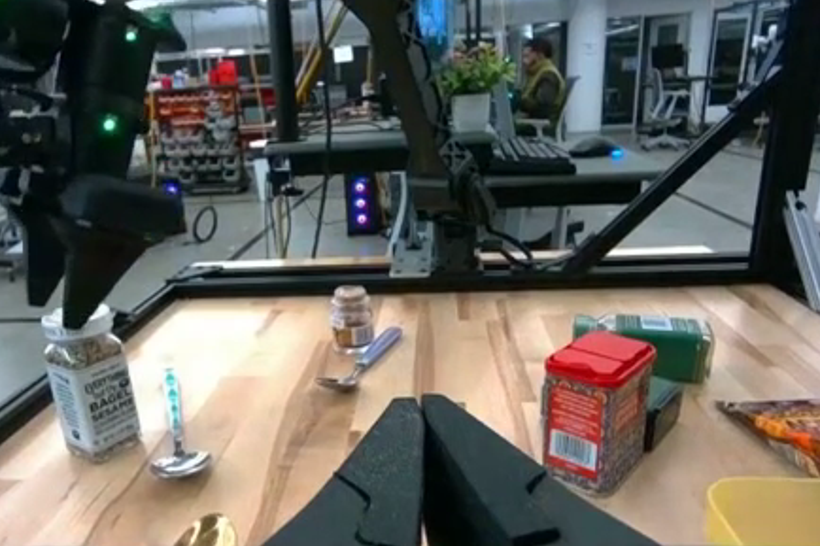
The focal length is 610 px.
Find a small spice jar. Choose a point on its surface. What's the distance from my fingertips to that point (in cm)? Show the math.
Where the fingertips would meet: pixel (417, 421), depth ~ 11.0 cm
Small spice jar: pixel (93, 401), depth ~ 43.4 cm
Ahead = object depth - fingertip depth = 43.4 - 11.0 = 32.4 cm
Right of the fingertips ~ -20.0 cm
Down from the fingertips ~ 4.3 cm
Total distance = sqrt(ahead**2 + right**2 + down**2) = sqrt(32.4**2 + (-20.0)**2 + 4.3**2) = 38.3 cm
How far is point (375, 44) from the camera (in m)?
0.613
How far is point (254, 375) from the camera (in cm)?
57.1
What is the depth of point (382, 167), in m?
1.177
